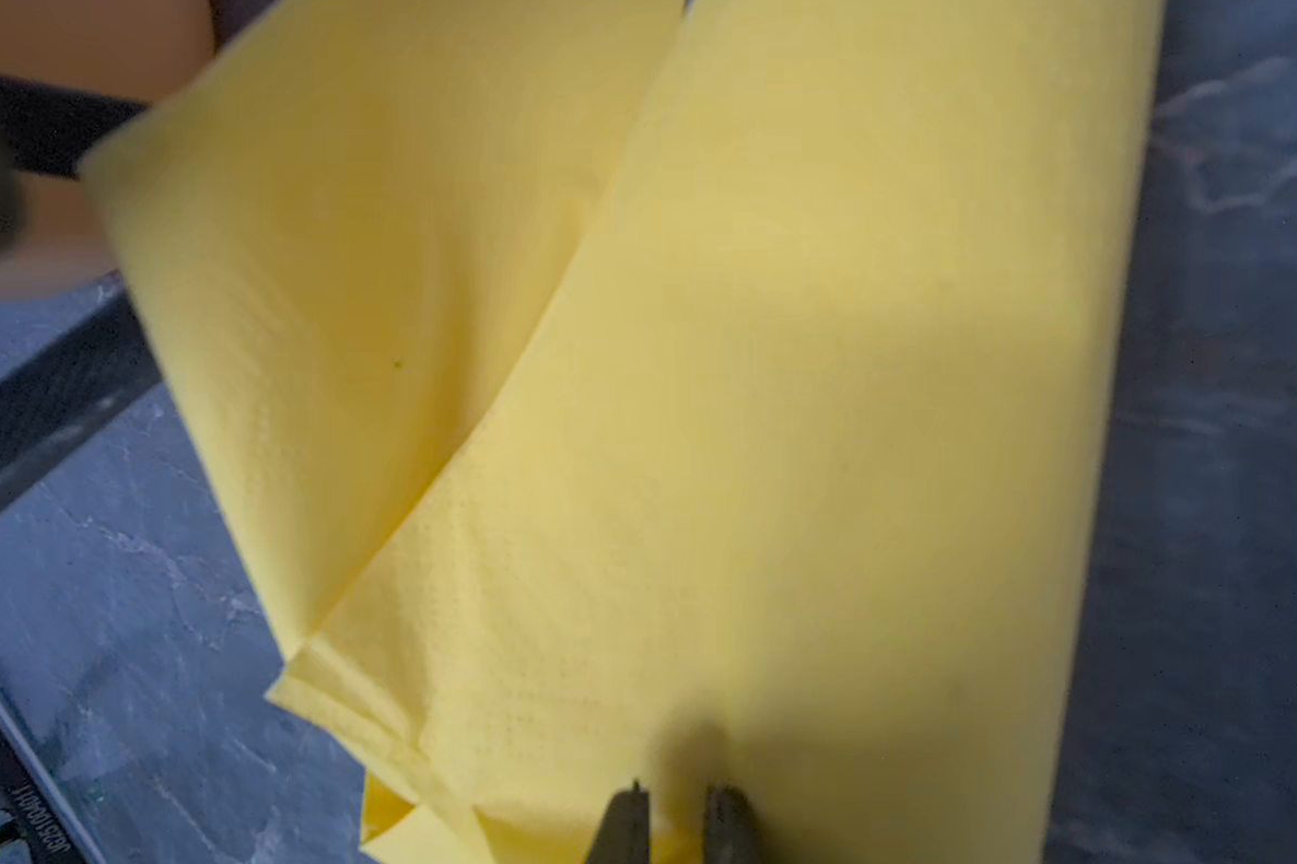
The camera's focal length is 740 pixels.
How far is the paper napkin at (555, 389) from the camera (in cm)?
8.3
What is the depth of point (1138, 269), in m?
0.070
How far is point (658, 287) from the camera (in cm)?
8.8
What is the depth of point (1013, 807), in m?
0.078
